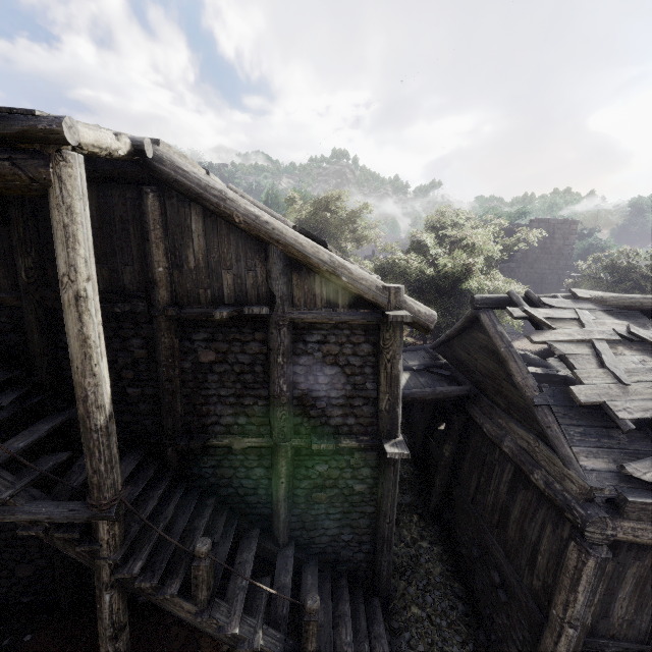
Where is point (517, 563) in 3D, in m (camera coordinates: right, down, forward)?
(4.18, 5.21, 7.14)

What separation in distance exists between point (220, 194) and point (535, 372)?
12037mm

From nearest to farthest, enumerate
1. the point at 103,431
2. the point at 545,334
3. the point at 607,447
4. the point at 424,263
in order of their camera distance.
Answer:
the point at 103,431 < the point at 607,447 < the point at 545,334 < the point at 424,263

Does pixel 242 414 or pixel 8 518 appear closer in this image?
pixel 8 518

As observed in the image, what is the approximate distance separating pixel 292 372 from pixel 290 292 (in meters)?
1.73

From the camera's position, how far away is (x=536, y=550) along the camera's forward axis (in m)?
6.61

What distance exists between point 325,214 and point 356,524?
16.8 meters

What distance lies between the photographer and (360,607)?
7.83m

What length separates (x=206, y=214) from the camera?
6.42 meters

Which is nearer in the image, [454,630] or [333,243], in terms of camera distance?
[454,630]

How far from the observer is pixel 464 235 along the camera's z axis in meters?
17.7

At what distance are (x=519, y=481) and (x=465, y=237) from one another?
46.1 ft

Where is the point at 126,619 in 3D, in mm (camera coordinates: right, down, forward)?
(-3484, 5142, 5703)

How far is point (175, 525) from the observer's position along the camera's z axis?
21.1ft

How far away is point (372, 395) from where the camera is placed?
731 centimetres

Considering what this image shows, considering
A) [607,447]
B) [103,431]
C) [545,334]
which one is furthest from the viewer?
[545,334]

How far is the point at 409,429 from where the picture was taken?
14609 mm

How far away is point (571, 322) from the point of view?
8273 millimetres

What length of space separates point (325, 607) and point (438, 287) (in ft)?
44.7

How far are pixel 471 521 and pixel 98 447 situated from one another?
9.21 m

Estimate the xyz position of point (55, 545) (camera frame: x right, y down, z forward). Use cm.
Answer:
(-432, 350, 520)

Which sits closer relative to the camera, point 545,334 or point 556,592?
point 556,592

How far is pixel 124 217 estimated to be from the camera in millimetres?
6324
